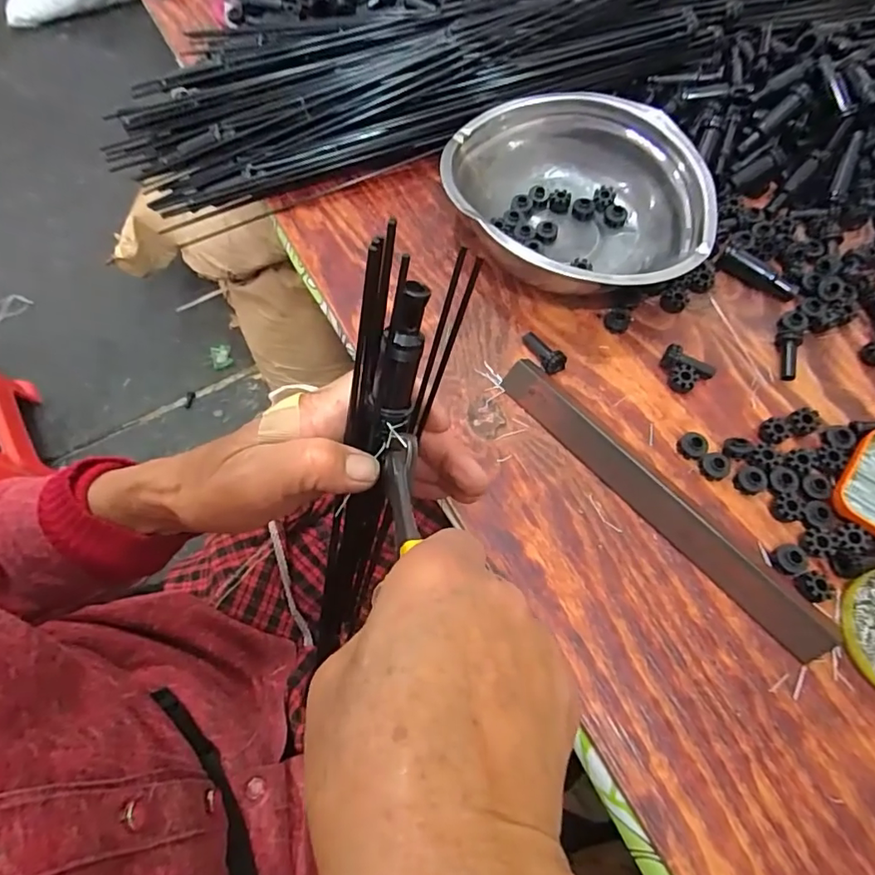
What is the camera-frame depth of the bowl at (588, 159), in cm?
43.8
